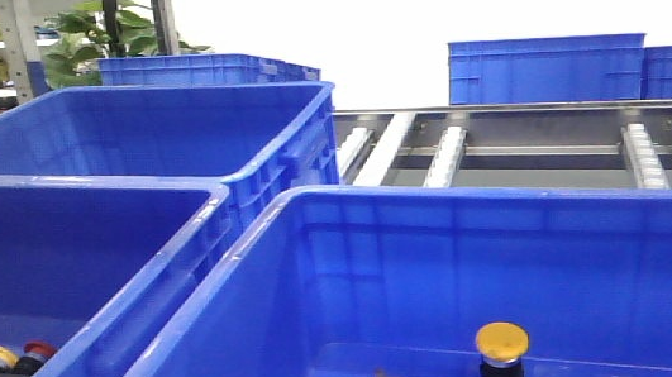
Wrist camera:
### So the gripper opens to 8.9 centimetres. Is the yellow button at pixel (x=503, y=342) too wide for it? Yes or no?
No.

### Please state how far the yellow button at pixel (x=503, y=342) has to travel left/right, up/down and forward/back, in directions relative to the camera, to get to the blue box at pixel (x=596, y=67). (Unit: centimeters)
right 42.2, then up 49.0, then forward 95.2

